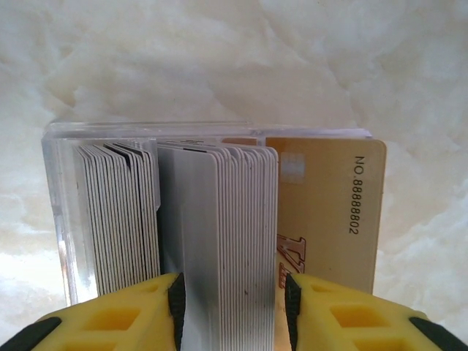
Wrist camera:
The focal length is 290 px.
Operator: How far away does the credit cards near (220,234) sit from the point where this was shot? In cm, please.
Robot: About 8.1 centimetres.
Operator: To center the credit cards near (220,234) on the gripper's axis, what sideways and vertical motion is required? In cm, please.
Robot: 0.4 centimetres to the left / 2.3 centimetres up.
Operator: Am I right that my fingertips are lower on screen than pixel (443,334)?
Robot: No.
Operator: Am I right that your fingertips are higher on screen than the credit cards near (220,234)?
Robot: No.
